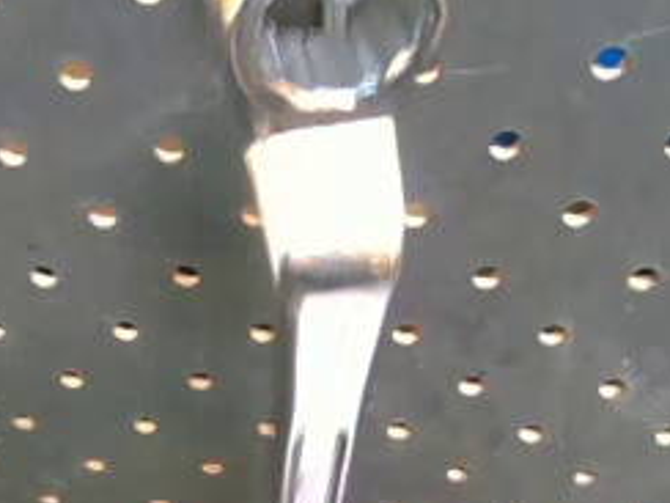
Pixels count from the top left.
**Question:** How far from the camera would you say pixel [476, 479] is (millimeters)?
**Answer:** 187 millimeters

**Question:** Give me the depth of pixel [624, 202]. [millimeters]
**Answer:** 147 millimeters

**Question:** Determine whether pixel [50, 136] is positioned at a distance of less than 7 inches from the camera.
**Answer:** Yes

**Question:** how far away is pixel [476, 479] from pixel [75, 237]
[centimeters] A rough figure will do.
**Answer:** 10 centimeters

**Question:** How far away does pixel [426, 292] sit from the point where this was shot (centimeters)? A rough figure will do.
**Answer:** 16 centimeters

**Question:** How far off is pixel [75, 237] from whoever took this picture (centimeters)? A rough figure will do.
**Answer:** 15 centimeters

